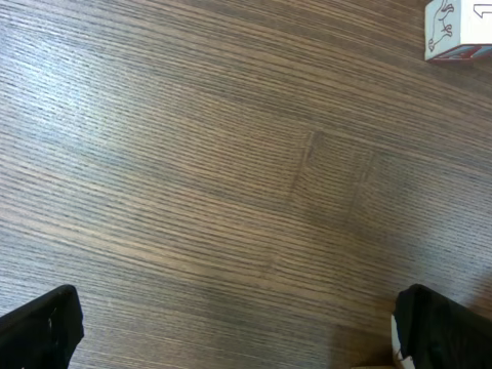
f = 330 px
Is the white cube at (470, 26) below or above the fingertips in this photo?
above

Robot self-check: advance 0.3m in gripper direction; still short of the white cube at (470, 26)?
no

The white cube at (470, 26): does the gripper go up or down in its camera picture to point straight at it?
up

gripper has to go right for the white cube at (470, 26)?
yes

